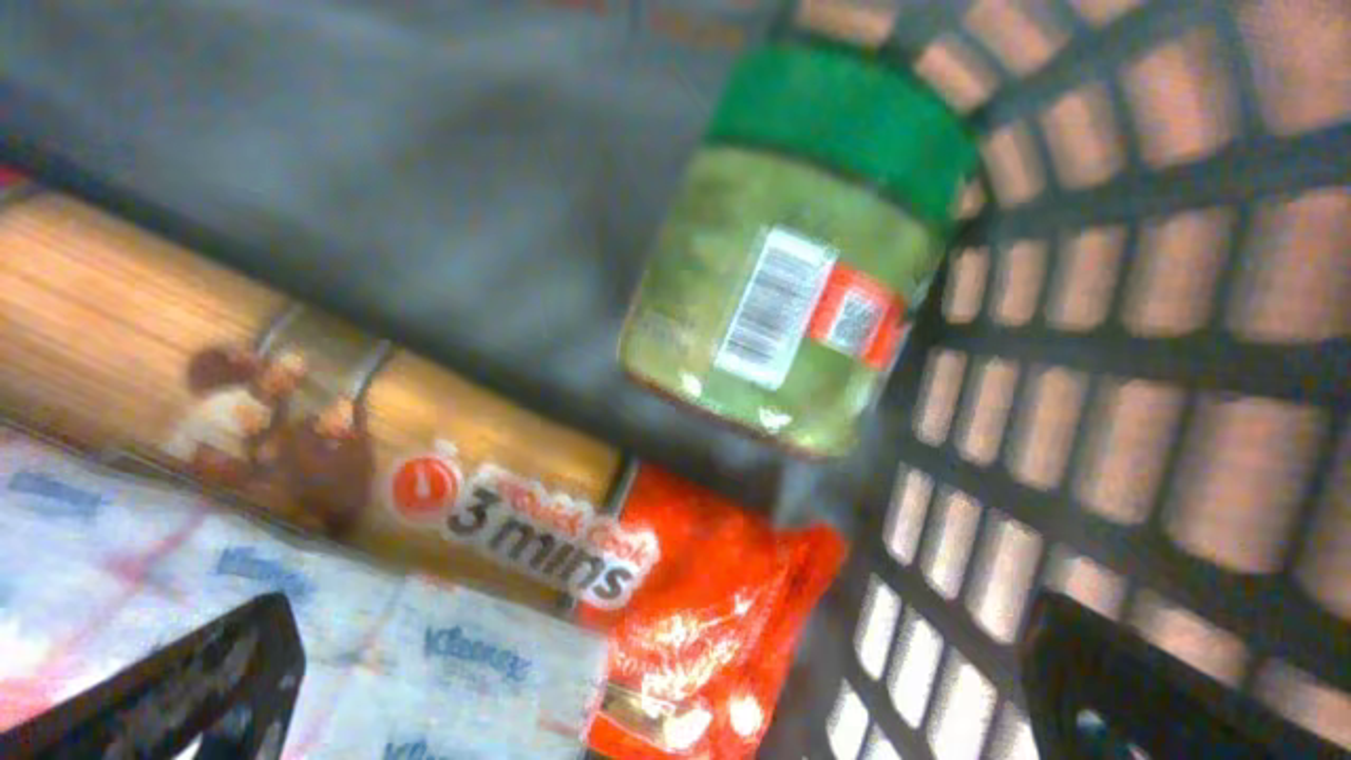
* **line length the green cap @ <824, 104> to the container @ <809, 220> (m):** 0.027
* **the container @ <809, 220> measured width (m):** 0.064
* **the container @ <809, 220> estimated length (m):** 0.092
